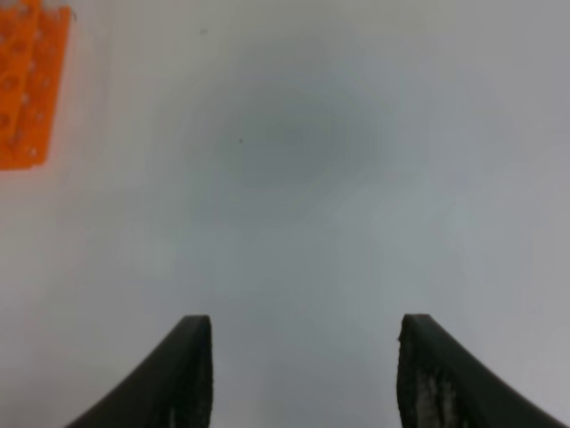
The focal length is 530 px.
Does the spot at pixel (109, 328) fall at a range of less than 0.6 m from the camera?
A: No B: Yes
B
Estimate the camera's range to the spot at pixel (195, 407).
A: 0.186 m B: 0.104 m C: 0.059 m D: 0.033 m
B
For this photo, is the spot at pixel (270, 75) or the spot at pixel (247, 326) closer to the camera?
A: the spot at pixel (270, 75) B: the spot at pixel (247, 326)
B
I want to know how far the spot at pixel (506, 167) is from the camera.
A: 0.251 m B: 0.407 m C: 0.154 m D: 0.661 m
B
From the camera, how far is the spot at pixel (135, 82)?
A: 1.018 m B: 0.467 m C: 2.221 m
B
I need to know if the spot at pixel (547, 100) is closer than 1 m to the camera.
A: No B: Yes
B
